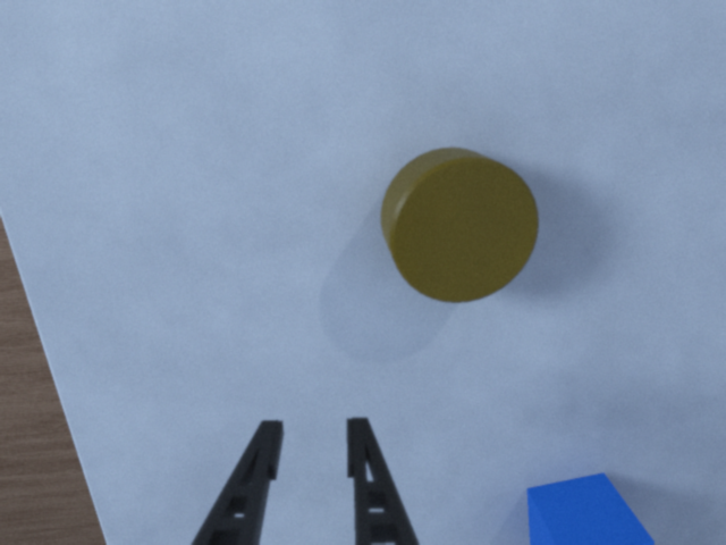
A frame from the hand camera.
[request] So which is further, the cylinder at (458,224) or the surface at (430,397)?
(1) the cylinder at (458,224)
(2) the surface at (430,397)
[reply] (2) the surface at (430,397)
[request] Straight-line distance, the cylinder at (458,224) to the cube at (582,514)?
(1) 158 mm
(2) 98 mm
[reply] (1) 158 mm
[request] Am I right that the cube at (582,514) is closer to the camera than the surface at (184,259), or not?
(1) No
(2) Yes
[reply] (1) No
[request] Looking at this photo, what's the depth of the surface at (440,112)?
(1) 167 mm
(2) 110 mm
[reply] (1) 167 mm
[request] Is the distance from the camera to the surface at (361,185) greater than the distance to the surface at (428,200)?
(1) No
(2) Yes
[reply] (2) Yes
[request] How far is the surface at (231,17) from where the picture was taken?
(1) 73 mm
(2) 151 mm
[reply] (2) 151 mm
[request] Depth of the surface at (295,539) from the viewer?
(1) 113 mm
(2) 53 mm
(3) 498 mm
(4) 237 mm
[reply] (4) 237 mm
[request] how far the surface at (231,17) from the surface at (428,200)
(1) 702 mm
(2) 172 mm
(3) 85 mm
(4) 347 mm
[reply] (3) 85 mm
